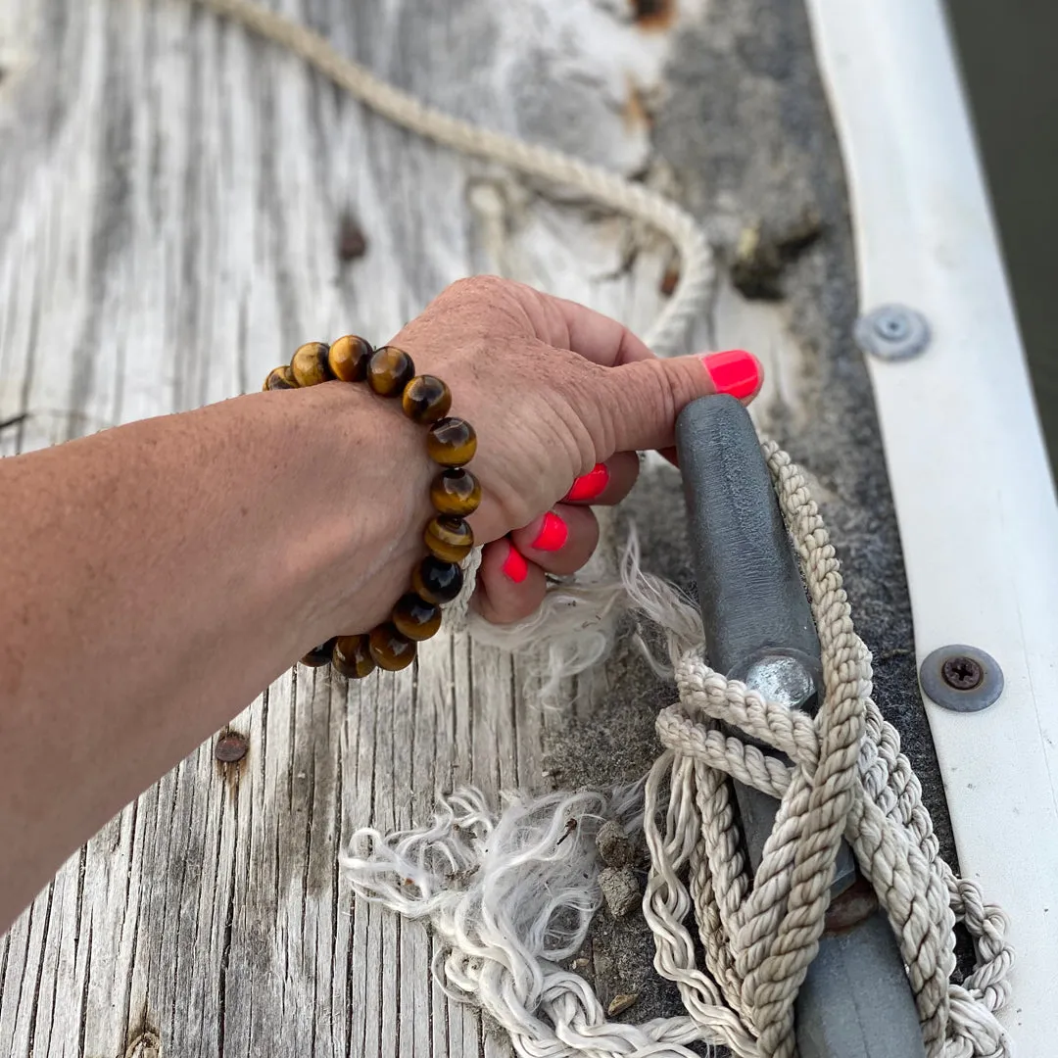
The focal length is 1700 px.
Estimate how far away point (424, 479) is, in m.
0.385
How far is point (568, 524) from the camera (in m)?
0.427
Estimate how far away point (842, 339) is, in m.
0.502
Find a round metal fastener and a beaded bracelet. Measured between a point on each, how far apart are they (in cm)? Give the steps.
Round metal fastener: pixel (962, 678), depth ≈ 42.2 cm
Beaded bracelet: pixel (441, 493), depth ≈ 38.1 cm
Offset across the image ≈ 13.5 cm
Depth offset = 42.2 - 38.1 = 4.1 cm
Straight-line distance = sqrt(offset across the image^2 + depth offset^2) = sqrt(13.5^2 + 4.1^2) = 14.1 cm
